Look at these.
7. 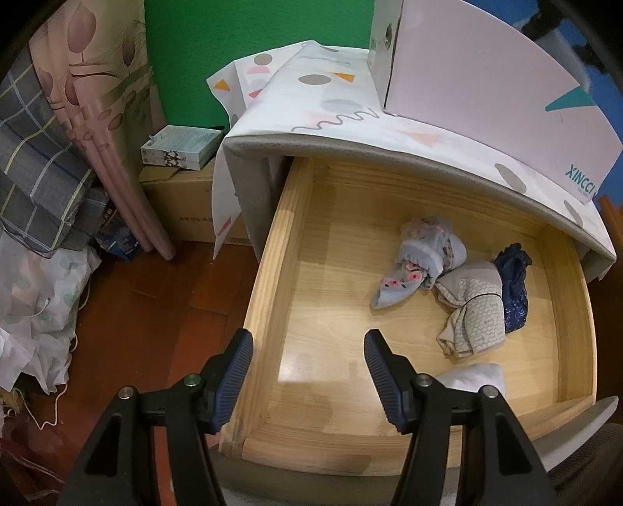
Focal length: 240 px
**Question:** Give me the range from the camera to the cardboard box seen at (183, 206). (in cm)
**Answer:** About 49 centimetres

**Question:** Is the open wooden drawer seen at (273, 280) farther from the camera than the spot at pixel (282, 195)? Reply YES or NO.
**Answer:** NO

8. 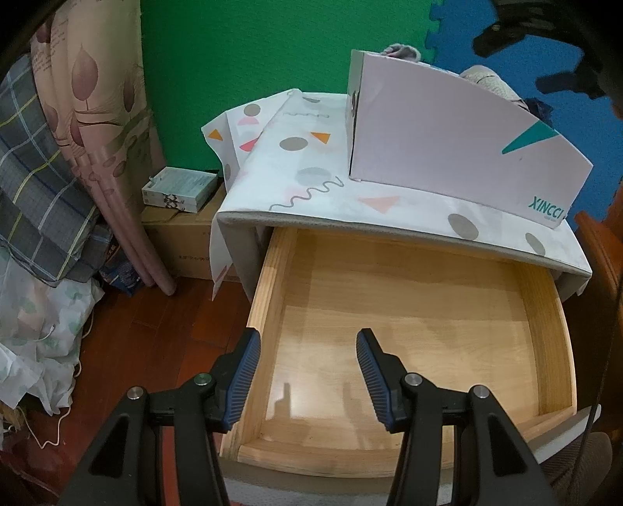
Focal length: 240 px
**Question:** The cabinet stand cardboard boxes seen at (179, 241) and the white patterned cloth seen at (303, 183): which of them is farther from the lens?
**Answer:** The cabinet stand cardboard boxes

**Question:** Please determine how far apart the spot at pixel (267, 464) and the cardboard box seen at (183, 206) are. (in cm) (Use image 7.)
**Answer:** About 53 centimetres

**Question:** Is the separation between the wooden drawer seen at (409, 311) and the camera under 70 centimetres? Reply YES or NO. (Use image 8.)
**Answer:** YES

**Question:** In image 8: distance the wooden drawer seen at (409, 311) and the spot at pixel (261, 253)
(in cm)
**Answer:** About 19 centimetres

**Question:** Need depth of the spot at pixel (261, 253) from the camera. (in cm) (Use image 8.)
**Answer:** About 24 centimetres

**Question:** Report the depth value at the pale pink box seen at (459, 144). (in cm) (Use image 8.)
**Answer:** About 15 centimetres

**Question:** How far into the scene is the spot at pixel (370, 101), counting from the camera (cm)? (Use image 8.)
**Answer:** About 14 centimetres

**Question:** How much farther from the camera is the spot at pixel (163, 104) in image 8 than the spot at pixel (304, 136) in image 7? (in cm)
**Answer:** 28 centimetres

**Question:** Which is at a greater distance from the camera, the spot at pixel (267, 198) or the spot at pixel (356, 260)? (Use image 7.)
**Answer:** The spot at pixel (356, 260)

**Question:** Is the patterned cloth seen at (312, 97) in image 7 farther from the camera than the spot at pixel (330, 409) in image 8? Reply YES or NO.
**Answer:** NO

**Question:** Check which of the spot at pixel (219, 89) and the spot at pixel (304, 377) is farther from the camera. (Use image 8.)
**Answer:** The spot at pixel (219, 89)

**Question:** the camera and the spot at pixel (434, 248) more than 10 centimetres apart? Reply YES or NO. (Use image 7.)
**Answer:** YES

